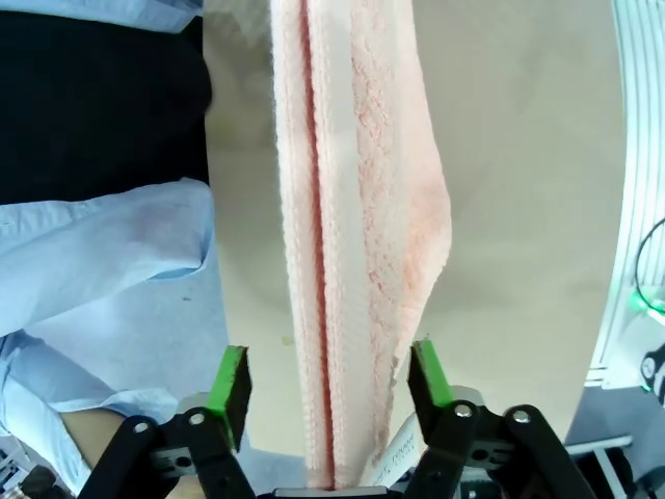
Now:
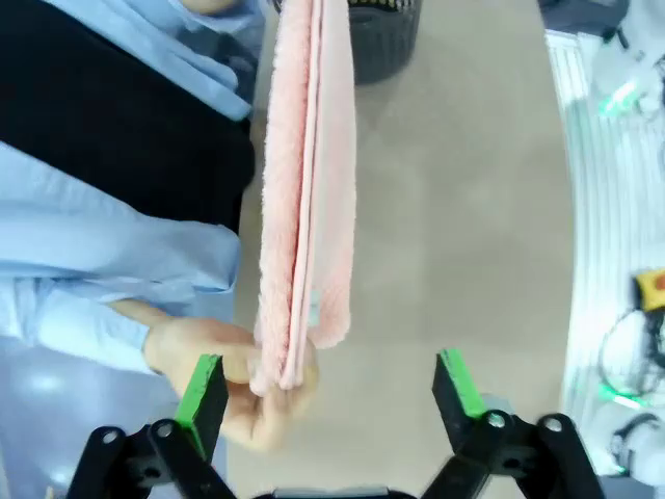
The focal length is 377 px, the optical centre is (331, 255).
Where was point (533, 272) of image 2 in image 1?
[579, 181]
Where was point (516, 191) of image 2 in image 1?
[559, 79]
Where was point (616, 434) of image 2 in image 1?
[648, 356]
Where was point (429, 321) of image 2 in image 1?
[457, 242]
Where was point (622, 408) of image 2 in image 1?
[655, 324]
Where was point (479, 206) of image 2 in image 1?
[514, 96]
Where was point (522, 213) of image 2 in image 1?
[566, 107]
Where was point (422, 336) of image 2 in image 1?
[449, 260]
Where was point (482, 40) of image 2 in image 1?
out of view
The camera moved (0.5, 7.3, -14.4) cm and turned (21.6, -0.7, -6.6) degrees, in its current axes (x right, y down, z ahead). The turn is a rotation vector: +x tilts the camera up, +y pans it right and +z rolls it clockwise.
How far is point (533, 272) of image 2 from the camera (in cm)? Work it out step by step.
Same point in image 1: (579, 181)
Lens distortion: too large to triangulate
Depth by eye: about 56.5 cm
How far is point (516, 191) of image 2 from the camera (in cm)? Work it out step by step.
Same point in image 1: (559, 79)
Lens distortion: too large to triangulate
Depth by eye: about 58.3 cm
